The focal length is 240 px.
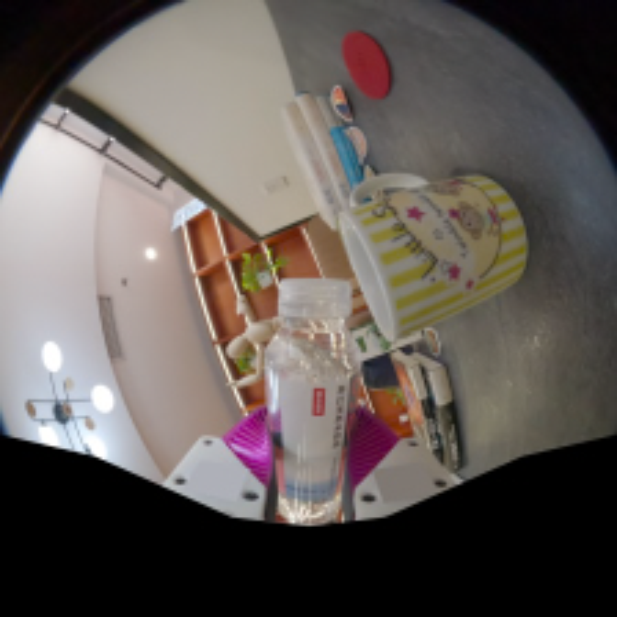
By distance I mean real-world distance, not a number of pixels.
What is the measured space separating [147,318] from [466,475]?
7.462ft

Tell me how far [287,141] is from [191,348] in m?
2.153

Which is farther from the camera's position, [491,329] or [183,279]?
[183,279]

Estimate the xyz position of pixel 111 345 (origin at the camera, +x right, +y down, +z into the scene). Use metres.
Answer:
(-1.440, 0.280, 1.270)

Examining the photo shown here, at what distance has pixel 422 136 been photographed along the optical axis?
0.474ft

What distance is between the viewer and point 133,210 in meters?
1.869

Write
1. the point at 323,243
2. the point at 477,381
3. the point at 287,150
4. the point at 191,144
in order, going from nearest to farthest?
the point at 477,381
the point at 191,144
the point at 287,150
the point at 323,243

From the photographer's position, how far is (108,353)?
1.216 meters

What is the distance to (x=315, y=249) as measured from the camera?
3.377 feet

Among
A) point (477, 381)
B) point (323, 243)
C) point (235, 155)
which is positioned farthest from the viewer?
point (323, 243)

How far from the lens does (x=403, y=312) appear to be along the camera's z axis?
0.109 m

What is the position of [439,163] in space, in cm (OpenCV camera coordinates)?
(10.5, -11.6, 14.7)

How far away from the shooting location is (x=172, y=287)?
2.234 metres

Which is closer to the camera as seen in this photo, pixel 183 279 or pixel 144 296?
pixel 144 296

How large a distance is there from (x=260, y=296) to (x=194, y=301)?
80.3 centimetres

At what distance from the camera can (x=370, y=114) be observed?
0.202 meters

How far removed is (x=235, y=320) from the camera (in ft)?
8.340

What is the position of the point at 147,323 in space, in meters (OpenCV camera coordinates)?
(-1.412, 0.143, 1.738)

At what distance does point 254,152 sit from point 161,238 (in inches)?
88.46

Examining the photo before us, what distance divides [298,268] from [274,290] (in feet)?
1.129

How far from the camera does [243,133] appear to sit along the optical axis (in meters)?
0.526

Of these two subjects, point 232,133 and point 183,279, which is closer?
point 232,133

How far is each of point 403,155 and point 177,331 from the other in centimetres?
237.9
